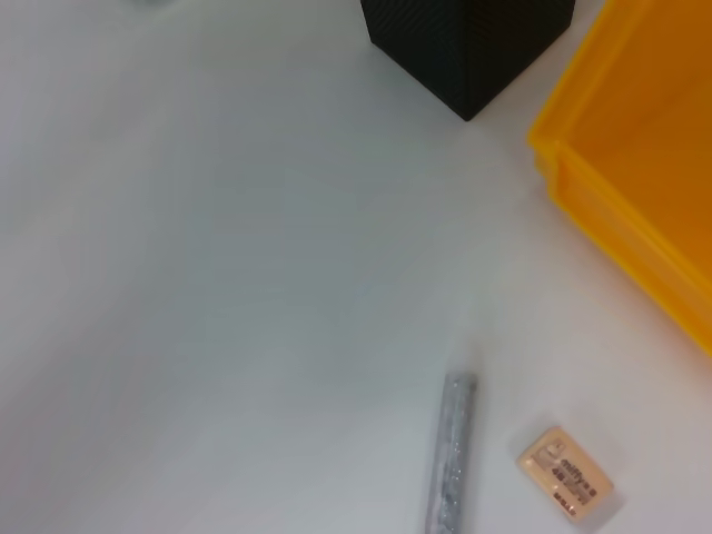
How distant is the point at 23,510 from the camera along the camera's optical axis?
1.024 ft

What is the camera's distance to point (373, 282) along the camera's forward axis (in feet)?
1.024

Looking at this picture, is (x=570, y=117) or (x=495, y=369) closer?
(x=570, y=117)

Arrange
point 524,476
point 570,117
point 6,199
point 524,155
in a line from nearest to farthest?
1. point 570,117
2. point 524,476
3. point 524,155
4. point 6,199

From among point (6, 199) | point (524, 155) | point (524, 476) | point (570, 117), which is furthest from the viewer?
point (6, 199)

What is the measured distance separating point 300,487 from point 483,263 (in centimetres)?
12.7

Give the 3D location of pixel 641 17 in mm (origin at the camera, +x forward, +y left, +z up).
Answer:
(208, -85, 77)

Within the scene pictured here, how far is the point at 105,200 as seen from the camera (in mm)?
350

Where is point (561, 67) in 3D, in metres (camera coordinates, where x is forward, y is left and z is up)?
(0.325, -0.094, 0.096)

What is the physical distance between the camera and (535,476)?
268mm

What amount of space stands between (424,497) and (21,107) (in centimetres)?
29.9

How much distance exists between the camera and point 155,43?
0.373 meters

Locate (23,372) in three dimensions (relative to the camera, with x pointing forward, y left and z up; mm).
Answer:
(332, 166, -50)

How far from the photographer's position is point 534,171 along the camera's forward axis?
31.3cm

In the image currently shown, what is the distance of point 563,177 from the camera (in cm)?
25.7

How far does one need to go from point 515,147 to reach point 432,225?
0.054 m

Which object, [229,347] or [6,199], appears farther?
[6,199]

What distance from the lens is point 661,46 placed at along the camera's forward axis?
0.240 meters

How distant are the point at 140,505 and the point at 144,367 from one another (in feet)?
0.202

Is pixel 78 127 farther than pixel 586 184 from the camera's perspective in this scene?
Yes

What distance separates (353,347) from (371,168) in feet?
0.290

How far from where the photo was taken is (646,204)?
29.2 centimetres

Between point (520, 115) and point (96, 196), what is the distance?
0.218 m
